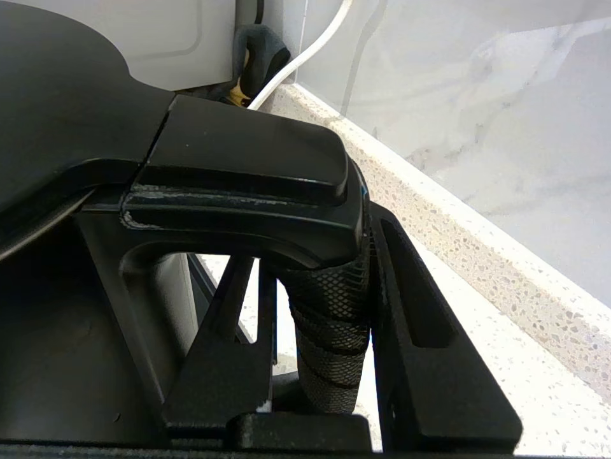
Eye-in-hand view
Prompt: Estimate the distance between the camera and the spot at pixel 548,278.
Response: ~11.3 inches

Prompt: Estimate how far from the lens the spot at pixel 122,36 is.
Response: ~13.9 inches

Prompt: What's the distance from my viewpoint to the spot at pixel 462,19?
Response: ~11.9 inches

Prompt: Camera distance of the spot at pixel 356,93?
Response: ~16.3 inches

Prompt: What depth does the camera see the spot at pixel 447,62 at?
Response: ~12.7 inches

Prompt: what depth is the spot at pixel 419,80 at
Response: ~13.7 inches

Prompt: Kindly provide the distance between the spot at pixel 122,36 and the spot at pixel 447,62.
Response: ~10.9 inches

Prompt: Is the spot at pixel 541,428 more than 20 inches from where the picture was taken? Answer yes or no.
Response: no

